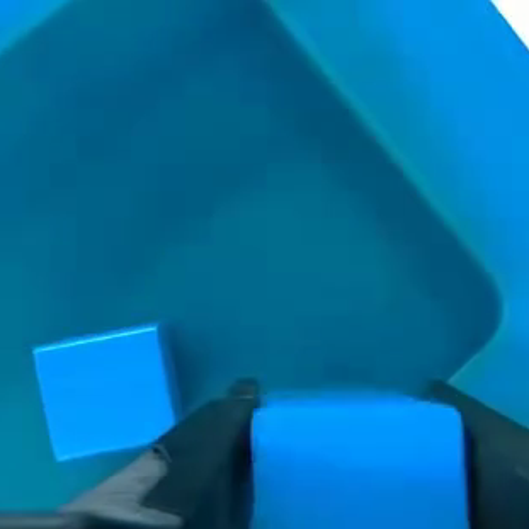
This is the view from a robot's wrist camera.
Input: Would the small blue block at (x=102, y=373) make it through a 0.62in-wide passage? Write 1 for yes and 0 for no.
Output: 0
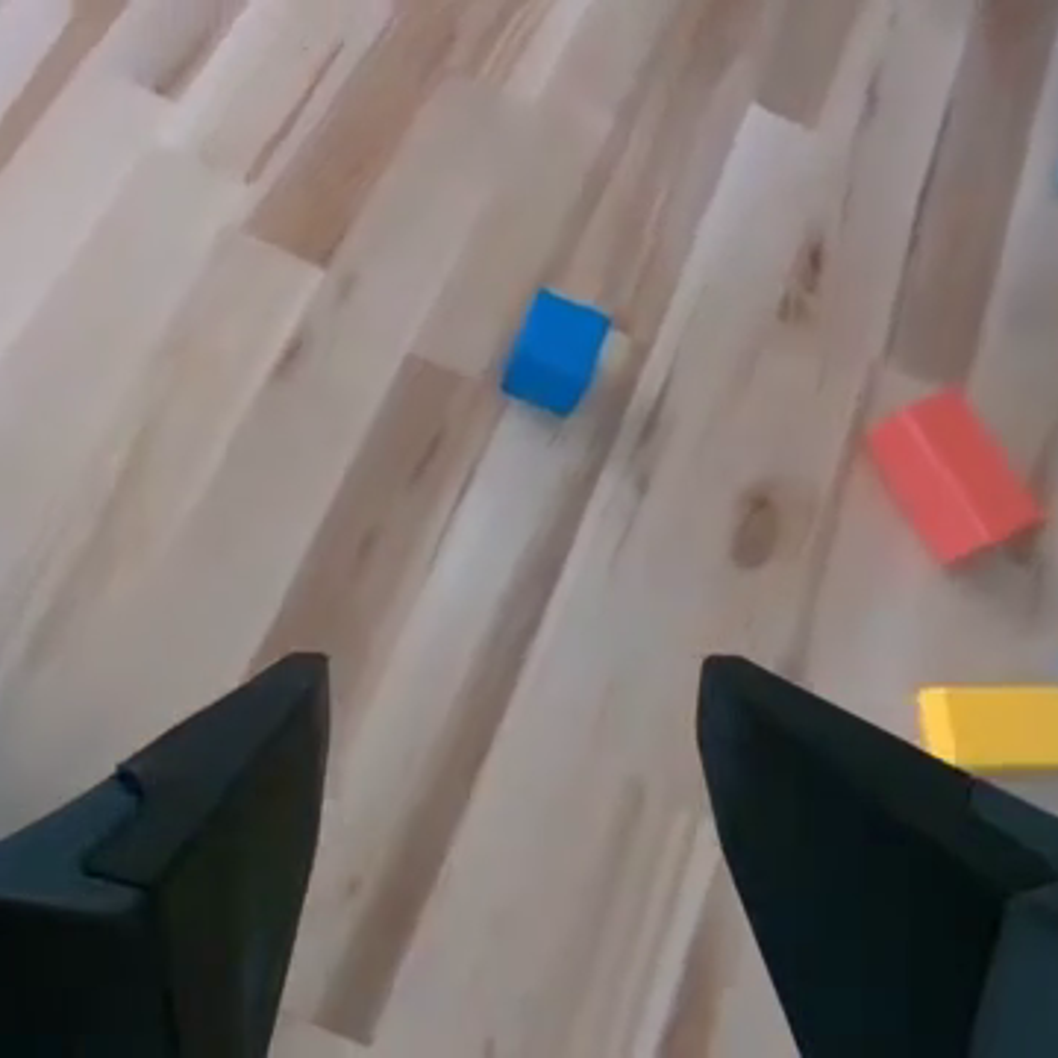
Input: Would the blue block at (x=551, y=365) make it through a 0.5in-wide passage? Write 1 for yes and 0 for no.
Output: 0
